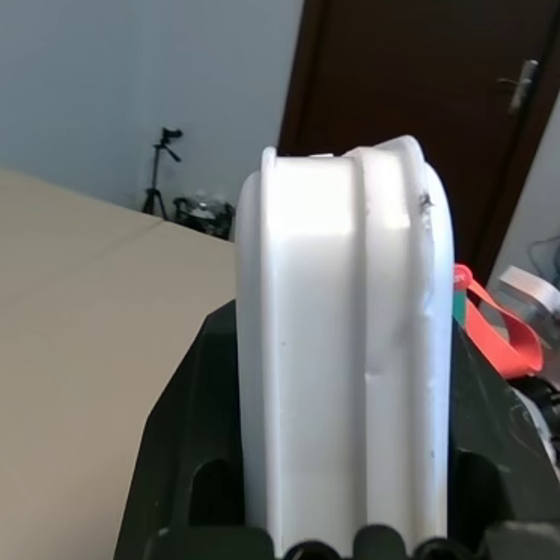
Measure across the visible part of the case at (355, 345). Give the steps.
Actual size ≈ 2.7 cm
Edges: (238, 347), (451, 344)
Size in the image = √((451 − 238)² + (347 − 344)²) = 213 px
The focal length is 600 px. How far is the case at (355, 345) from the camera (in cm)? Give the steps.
Depth = focal length × actual size / size in the image = 600 × 2.7 / 213 = 7.6 cm
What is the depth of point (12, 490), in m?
0.425
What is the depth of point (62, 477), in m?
0.446
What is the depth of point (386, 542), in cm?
6.5
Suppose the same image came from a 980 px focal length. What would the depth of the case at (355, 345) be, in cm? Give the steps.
Depth = focal length × actual size / size in the image = 980 × 2.7 / 213 = 12.4 cm
